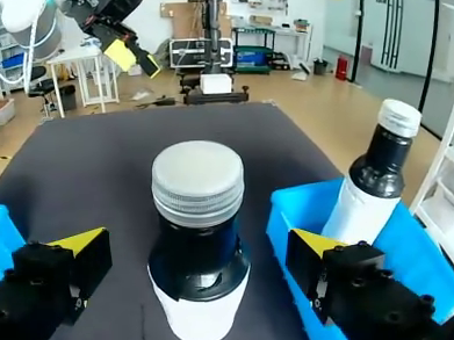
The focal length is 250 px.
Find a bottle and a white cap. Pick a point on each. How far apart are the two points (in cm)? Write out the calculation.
Bottle: pixel (374, 180), depth ≈ 17.8 cm
White cap: pixel (197, 174), depth ≈ 9.8 cm
Difference in the image plane ≈ 14.9 cm
Depth difference = 17.8 − 9.8 = 8.0 cm
Distance = √(difference in the image plane² + depth difference²) = √(14.9² + 8.0²) = 16.9 cm
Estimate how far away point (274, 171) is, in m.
0.42
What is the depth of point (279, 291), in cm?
22.9
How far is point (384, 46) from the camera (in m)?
2.76
